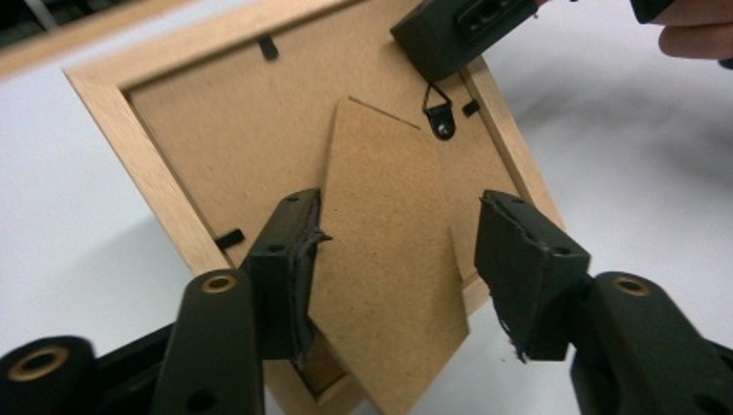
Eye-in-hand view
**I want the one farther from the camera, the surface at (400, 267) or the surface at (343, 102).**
surface at (343, 102)

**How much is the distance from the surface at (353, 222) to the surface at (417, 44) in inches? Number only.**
3.1

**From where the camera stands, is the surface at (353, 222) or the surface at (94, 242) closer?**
surface at (353, 222)

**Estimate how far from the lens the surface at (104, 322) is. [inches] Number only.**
6.1

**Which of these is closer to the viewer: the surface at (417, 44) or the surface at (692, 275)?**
surface at (417, 44)

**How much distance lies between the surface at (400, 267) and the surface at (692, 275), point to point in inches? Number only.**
5.7

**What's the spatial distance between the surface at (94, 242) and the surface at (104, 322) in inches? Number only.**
1.8

